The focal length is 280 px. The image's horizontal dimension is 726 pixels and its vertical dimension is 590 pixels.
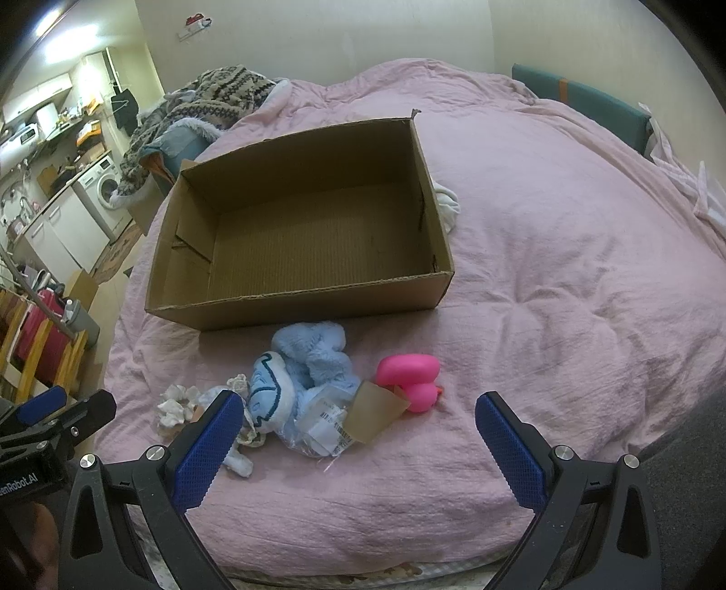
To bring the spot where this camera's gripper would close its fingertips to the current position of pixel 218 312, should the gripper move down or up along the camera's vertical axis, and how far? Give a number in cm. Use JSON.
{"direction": "up", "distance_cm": 3.9}

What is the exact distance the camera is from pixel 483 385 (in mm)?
201

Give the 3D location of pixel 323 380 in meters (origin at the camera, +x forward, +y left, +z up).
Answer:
(0.209, 0.029, -0.050)

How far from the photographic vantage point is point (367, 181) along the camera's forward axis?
0.33 m

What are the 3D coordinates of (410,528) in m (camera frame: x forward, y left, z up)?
(0.141, -0.033, -0.140)

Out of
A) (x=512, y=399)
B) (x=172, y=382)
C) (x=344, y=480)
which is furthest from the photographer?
(x=172, y=382)

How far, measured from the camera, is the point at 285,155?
275mm

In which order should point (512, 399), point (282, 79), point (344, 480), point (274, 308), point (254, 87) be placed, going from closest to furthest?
1. point (344, 480)
2. point (512, 399)
3. point (274, 308)
4. point (254, 87)
5. point (282, 79)

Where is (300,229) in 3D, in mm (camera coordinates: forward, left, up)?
(334, 75, 106)

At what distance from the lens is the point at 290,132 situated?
71.7 cm

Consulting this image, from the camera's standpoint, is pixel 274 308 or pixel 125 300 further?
pixel 125 300

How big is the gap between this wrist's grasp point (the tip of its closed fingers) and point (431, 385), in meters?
0.09

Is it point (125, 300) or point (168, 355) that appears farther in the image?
point (125, 300)

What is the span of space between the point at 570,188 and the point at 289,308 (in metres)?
0.52

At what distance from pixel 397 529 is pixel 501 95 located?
145.5 cm

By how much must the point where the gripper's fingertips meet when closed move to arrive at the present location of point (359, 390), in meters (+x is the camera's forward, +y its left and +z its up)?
(0.064, 0.002, -0.017)

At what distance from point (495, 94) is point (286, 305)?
1.34 m

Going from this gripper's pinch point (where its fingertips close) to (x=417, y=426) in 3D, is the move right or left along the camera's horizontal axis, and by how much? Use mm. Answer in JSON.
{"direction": "right", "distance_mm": 41}

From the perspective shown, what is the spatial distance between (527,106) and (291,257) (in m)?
1.16

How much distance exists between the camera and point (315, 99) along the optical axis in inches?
42.16

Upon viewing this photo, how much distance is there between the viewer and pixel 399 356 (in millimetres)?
201

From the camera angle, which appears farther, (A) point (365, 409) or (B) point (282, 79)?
(B) point (282, 79)

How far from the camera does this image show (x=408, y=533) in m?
0.14

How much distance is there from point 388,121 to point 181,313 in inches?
11.18

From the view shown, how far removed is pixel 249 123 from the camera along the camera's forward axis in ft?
2.33

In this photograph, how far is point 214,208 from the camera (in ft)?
1.12

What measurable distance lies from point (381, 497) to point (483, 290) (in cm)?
23.0
